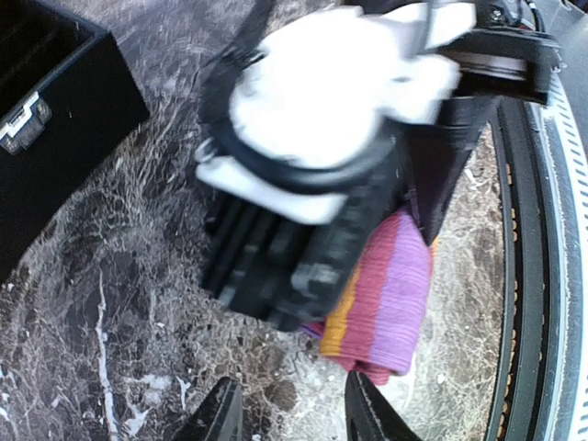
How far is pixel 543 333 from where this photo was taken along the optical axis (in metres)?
0.155

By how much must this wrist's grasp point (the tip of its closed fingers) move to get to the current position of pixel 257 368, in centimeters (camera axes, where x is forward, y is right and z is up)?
(5.7, -1.7, -2.2)

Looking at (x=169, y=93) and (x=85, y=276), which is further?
(x=169, y=93)

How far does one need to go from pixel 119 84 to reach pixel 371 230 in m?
0.165

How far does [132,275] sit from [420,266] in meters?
0.147

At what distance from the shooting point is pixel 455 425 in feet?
0.452

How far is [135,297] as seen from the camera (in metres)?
0.156

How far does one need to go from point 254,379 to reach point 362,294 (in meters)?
0.073

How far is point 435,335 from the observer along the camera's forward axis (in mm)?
155

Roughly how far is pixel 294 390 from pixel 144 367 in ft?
0.262

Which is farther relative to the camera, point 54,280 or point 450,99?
point 54,280

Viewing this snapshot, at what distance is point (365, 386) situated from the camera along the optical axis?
7.6cm

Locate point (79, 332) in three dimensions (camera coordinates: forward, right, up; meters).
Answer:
(0.147, -0.119, -0.063)

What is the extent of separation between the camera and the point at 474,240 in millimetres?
174

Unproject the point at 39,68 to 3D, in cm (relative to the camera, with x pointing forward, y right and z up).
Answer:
(15.7, -17.5, 10.9)

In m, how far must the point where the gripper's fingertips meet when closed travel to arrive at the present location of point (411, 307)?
0.058

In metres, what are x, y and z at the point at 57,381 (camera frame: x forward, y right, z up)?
(0.135, -0.135, -0.094)

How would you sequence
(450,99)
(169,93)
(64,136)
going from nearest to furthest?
(450,99), (64,136), (169,93)

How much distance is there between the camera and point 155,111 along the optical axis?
0.195m

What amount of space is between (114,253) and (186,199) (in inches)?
2.10

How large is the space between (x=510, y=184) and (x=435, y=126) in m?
0.166

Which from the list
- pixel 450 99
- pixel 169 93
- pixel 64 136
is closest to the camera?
pixel 450 99

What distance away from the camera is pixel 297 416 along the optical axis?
140mm

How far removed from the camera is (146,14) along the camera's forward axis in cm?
23.4

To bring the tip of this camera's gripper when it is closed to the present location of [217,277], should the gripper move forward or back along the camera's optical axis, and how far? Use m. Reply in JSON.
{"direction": "back", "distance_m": 0.031}

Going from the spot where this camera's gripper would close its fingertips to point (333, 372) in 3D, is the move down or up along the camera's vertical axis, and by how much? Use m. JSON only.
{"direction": "down", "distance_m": 0.025}

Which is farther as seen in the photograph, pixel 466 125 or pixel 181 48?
pixel 181 48
